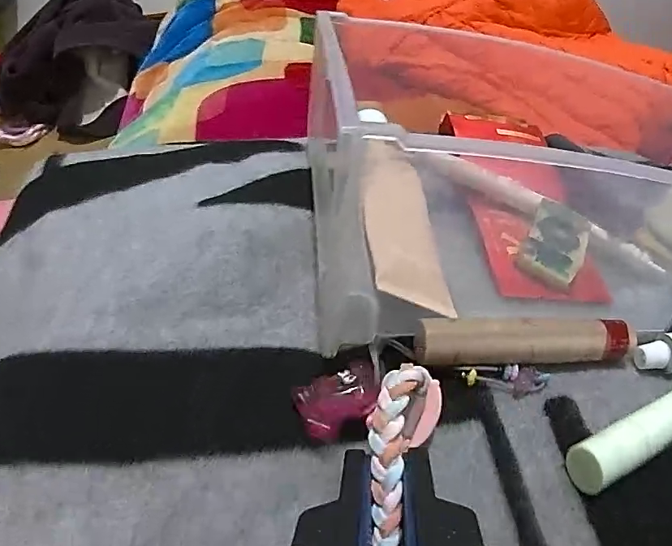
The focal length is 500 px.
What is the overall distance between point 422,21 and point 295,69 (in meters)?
0.173

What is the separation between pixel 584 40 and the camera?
1.942ft

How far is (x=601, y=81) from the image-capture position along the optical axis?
0.256 metres

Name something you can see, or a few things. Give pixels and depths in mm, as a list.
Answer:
- dark pink wrapper (332, 400): 134 mm
- bin (340, 156): 115 mm
- red cap (616, 338): 155 mm

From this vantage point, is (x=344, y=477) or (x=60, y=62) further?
(x=60, y=62)

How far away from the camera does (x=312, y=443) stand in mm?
130

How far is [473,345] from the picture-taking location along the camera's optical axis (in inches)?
5.86

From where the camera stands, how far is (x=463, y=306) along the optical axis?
154 mm

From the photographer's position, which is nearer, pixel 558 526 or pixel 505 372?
pixel 558 526

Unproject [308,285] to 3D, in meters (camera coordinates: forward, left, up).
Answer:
(0.178, 0.010, -0.004)

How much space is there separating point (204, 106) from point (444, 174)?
1.312ft

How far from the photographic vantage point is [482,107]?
0.267 metres

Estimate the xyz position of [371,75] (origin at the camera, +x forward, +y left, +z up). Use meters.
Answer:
(0.254, -0.017, 0.107)

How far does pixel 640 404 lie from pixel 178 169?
232 millimetres

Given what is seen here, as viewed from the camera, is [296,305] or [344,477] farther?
[296,305]

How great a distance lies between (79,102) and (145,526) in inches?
34.91

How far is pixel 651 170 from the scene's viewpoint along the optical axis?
0.411 ft

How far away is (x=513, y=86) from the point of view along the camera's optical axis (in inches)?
10.21
